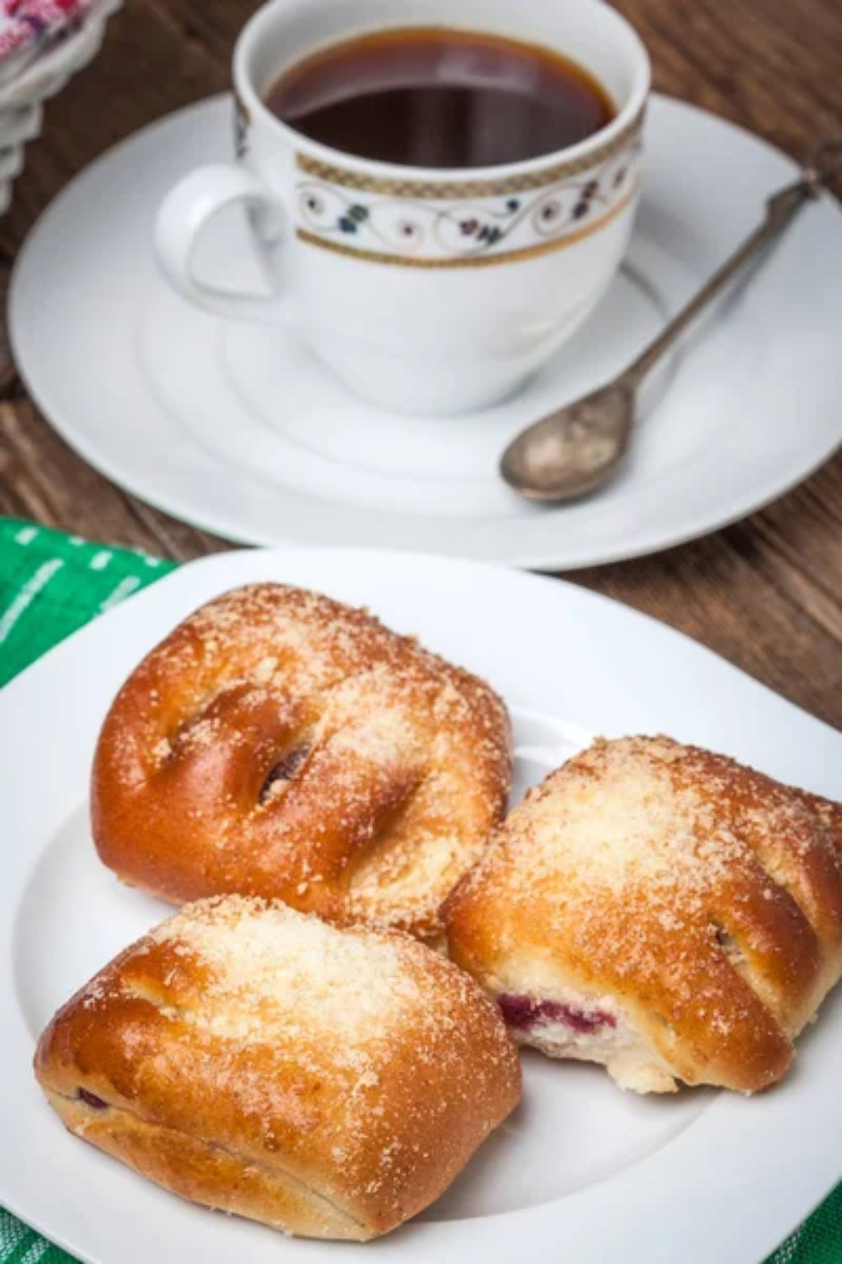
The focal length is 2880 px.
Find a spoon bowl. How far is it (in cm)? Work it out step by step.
Pixel: (573, 447)
Edges: (514, 489), (634, 395)
Span in the image = sqrt((634 - 514)**2 + (489 - 395)**2) = 152 px
Physical span ~ 3.2 cm
Depth = focal length * physical span / span in the image = 2880 * 3.2 / 152 = 60.6 cm
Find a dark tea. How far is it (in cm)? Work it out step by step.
Pixel: (443, 100)
Edges: (270, 91), (611, 104)
Span in the image = sqrt((611 - 270)**2 + (104 - 91)**2) = 341 px
Physical span ~ 7.3 cm
Depth = focal length * physical span / span in the image = 2880 * 7.3 / 341 = 61.7 cm
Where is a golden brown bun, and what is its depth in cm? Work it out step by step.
Pixel: (285, 1069)
Edges: (41, 1039), (516, 1098)
Span in the image = sqrt((516 - 41)**2 + (1098 - 1039)**2) = 479 px
Physical span ~ 7.6 cm
Depth = focal length * physical span / span in the image = 2880 * 7.6 / 479 = 45.7 cm
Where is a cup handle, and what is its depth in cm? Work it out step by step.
Pixel: (194, 222)
Edges: (201, 167), (234, 319)
Span in the image = sqrt((234 - 201)**2 + (319 - 167)**2) = 156 px
Physical span ~ 3.2 cm
Depth = focal length * physical span / span in the image = 2880 * 3.2 / 156 = 59.1 cm
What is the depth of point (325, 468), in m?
0.606
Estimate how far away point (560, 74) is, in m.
0.625
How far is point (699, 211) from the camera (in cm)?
67.6
